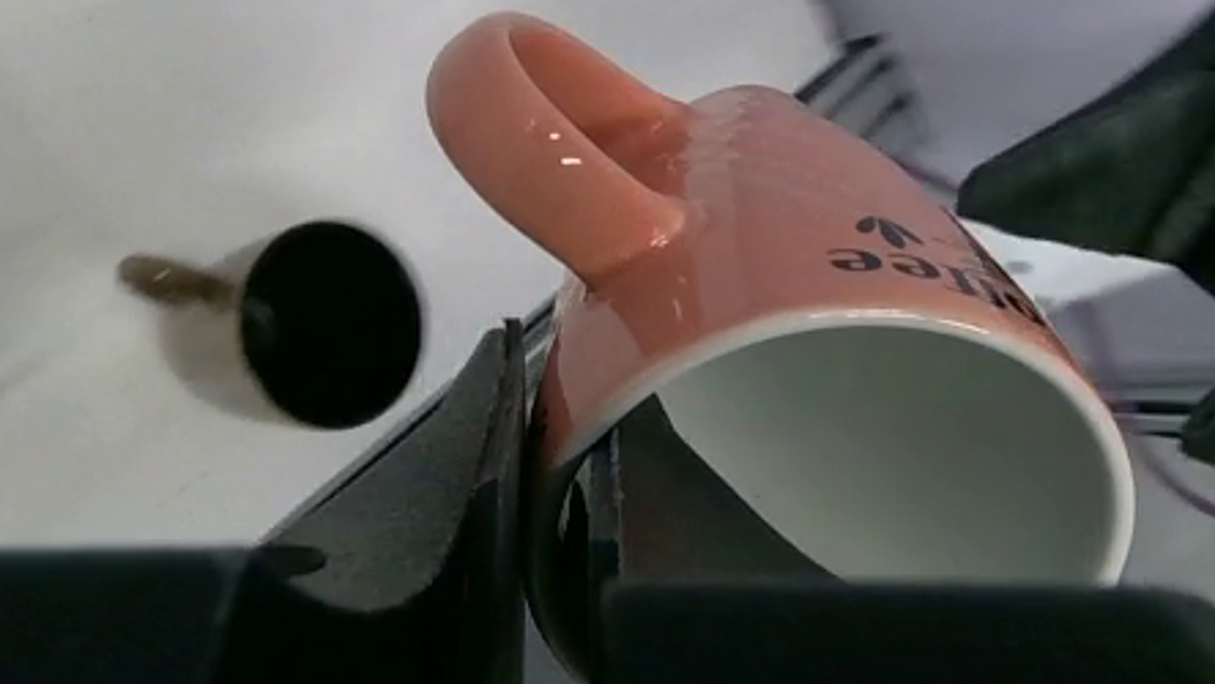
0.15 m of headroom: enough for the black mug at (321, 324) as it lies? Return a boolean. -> True
